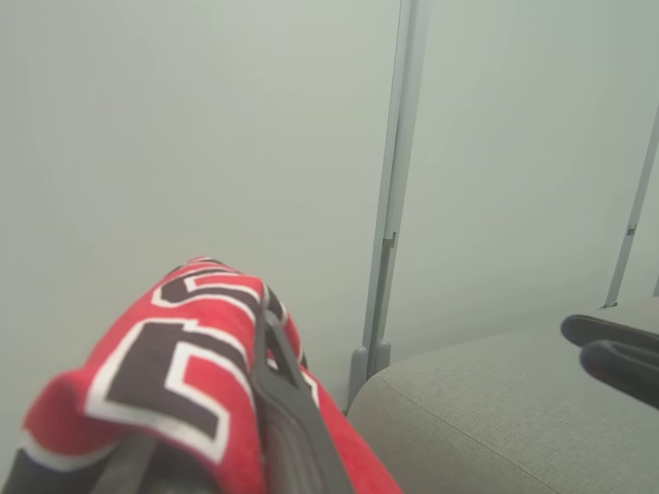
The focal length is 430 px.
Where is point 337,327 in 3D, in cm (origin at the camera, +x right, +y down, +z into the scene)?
(1.5, 17.4, 93.4)

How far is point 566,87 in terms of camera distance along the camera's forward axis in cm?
114.3

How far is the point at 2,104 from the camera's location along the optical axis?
1.566 feet

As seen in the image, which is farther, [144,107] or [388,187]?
[388,187]

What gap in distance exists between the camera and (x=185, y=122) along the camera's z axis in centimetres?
63.1

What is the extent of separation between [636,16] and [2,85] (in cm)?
147.7

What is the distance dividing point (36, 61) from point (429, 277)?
88.5cm

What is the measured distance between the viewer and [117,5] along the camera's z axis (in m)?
0.534

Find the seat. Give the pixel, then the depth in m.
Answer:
(563, 447), 0.493 m

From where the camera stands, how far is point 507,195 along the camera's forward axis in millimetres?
1136

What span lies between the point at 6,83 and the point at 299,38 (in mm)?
444

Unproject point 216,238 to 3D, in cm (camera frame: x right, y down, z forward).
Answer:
(-19.2, -1.4, 70.9)

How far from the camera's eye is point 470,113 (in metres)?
0.980

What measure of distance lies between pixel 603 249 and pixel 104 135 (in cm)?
149.5

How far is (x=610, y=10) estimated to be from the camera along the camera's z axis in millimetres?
1168

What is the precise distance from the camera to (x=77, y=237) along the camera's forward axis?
0.570 metres

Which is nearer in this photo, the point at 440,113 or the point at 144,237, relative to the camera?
the point at 144,237

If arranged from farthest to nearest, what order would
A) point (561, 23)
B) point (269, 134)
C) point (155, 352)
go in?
1. point (561, 23)
2. point (269, 134)
3. point (155, 352)
